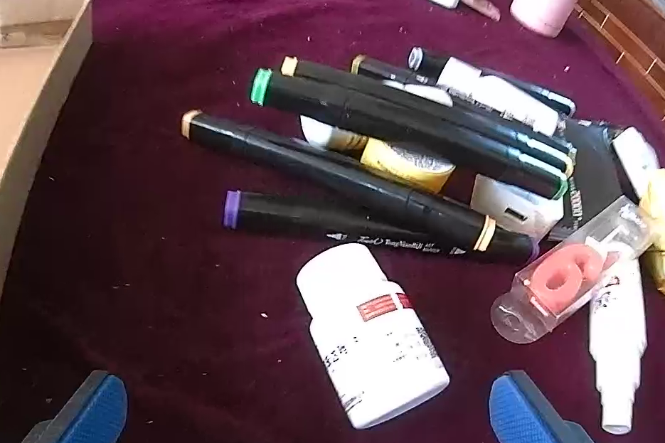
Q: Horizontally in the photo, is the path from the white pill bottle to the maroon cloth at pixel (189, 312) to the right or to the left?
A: left
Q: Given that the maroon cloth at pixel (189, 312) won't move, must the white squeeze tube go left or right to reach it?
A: left
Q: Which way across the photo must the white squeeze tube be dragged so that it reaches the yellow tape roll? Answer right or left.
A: left
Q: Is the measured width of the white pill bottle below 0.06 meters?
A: Yes
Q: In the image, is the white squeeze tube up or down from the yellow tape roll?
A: down
